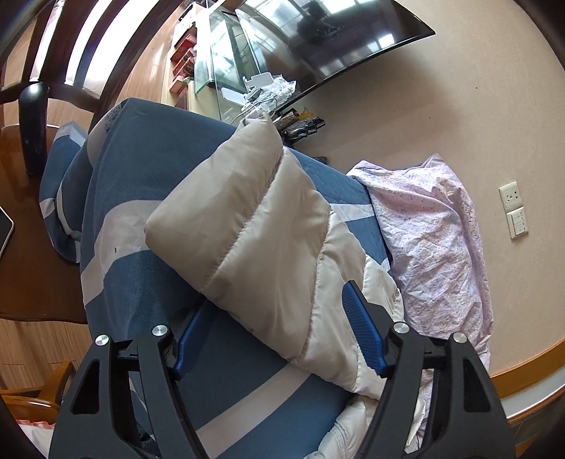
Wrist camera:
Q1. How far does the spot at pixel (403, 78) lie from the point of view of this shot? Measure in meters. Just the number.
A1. 0.584

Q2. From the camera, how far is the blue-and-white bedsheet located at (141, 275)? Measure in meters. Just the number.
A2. 0.090

